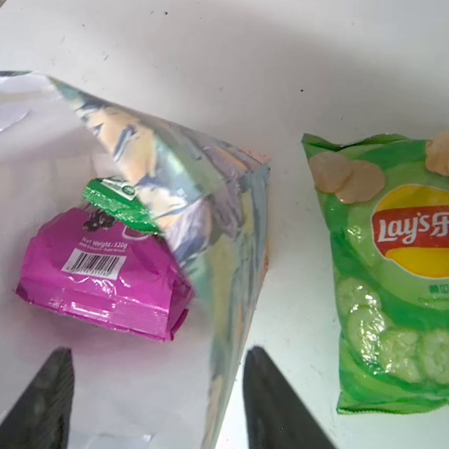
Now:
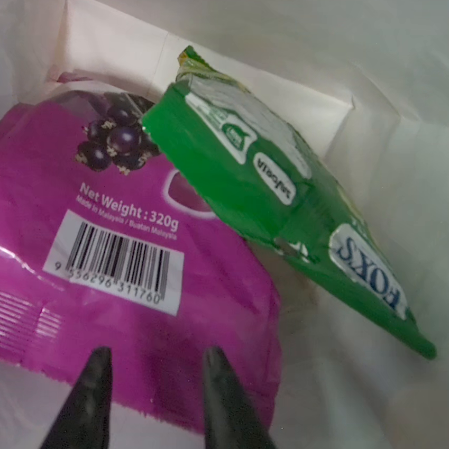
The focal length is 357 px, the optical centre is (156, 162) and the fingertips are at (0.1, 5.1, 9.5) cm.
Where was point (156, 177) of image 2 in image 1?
[119, 228]
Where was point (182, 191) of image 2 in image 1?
[130, 231]
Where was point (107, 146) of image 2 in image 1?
[99, 220]
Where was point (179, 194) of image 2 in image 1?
[129, 232]
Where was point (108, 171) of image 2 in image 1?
[97, 230]
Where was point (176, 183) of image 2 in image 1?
[127, 229]
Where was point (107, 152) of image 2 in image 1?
[99, 222]
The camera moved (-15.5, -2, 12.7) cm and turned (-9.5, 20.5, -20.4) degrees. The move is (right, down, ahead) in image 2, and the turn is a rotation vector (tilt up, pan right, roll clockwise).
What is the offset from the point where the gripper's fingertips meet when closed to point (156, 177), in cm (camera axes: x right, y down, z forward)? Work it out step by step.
Match in image 1: (119, 228)
Lens distortion: small
Without the rotation = (119, 228) rotated by (9.5, -20.5, 20.4) degrees = (-30, 130)
Parallax in x = -30 - 156 = -186 px
Pixels from centre = -30 - 156 = -186 px
Depth = (focal length · move right - pixels from centre · move ahead) / parallax = (357 · (-15.5) - (-186) · 12.7) / (-186) = (-5533.5 - (-2362.2)) / (-186) = -3171.3 / (-186) = 17.1 cm
Right of the camera = (x - centre x) · depth / focal length = (156 - 156) · 17.1 / 357 = 0.0 cm
Down from the camera = (y - centre y) · depth / focal length = (177 - 162) · 17.1 / 357 = 0.7 cm
Offset = (right, down, depth) - fingertips = (0.0, 0.7, 17.1) - (0.1, 5.1, 9.5) = (-0.1, -4.4, 7.6) cm
Between the fingers? no
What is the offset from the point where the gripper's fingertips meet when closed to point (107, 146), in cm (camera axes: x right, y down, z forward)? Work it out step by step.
Match in image 1: (99, 220)
Lens distortion: small
Without the rotation = (99, 220) rotated by (9.5, -20.5, 20.4) degrees = (-52, 113)
Parallax in x = -52 - 107 = -159 px
Pixels from centre = -52 - 156 = -208 px
Depth = (focal length · move right - pixels from centre · move ahead) / parallax = (357 · (-15.5) - (-208) · 12.7) / (-159) = (-5533.5 - (-2641.6)) / (-159) = -2891.9 / (-159) = 18.2 cm
Right of the camera = (x - centre x) · depth / focal length = (107 - 156) · 18.2 / 357 = -2.5 cm
Down from the camera = (y - centre y) · depth / focal length = (146 - 162) · 18.2 / 357 = -0.8 cm
Offset = (right, down, depth) - fingertips = (-2.5, -0.8, 18.2) - (0.1, 5.1, 9.5) = (-2.6, -5.9, 8.7) cm
Between the fingers? no
